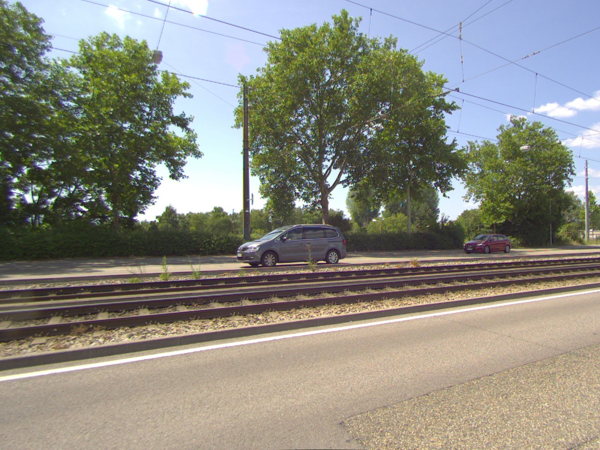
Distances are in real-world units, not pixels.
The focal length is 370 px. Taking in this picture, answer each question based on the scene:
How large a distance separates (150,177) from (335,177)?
14.0 metres

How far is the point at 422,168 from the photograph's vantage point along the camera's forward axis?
100 feet

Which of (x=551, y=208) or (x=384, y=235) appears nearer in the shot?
(x=384, y=235)

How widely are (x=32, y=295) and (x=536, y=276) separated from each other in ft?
42.2

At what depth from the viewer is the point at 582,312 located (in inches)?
247

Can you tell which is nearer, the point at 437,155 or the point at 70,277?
the point at 70,277

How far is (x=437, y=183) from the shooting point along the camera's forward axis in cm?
3598

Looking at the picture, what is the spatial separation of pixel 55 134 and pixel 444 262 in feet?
84.8

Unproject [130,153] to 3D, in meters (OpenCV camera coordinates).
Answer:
(-10.06, -4.07, 22.90)

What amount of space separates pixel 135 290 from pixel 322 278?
494 cm

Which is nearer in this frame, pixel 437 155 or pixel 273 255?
pixel 273 255

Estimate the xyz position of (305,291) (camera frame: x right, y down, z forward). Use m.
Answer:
(0.14, 1.54, 8.90)

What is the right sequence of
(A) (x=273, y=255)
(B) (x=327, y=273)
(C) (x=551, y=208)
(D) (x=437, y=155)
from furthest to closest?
(C) (x=551, y=208) > (D) (x=437, y=155) > (A) (x=273, y=255) > (B) (x=327, y=273)

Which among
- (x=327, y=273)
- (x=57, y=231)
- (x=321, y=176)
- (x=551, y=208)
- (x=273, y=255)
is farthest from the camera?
(x=551, y=208)

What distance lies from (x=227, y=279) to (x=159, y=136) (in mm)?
15511

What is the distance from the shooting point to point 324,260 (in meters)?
16.7

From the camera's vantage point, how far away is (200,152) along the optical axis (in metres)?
27.2

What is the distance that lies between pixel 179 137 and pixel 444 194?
2499 cm

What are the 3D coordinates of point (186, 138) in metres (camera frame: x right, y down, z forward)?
(-7.85, -5.80, 26.54)

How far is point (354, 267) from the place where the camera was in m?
13.2

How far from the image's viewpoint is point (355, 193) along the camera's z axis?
32.8 metres

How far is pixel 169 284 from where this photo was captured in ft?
33.8

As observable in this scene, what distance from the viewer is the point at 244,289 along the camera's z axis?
325 inches
